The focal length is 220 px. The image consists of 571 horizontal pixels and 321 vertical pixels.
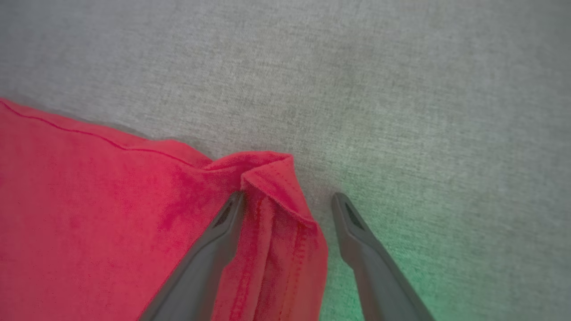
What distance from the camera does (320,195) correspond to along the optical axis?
9.9 cm

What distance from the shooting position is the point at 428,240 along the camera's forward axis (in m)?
0.093

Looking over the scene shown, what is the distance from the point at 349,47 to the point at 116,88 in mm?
132

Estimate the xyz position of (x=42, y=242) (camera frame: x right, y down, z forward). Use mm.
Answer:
(-115, 39, 98)

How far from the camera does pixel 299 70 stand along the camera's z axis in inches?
4.49

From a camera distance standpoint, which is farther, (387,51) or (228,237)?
(387,51)

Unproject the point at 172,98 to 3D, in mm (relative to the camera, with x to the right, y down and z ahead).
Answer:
(-60, -34, 116)

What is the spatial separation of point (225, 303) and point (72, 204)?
87 millimetres

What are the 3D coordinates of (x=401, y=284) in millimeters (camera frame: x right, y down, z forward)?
(34, 36, 62)

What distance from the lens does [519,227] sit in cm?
9.1

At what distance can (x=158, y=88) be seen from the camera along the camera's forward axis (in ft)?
0.387

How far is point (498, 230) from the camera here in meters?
0.092

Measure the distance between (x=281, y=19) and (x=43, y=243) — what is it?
0.546 feet

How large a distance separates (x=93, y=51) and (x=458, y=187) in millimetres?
215

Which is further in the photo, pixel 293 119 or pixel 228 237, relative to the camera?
pixel 293 119

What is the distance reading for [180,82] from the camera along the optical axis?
0.118 meters

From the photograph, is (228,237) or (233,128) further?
(233,128)

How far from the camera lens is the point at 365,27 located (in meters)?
0.118

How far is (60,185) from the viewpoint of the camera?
0.104 m

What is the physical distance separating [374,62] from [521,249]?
10.8 centimetres

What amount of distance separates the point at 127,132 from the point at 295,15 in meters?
0.113
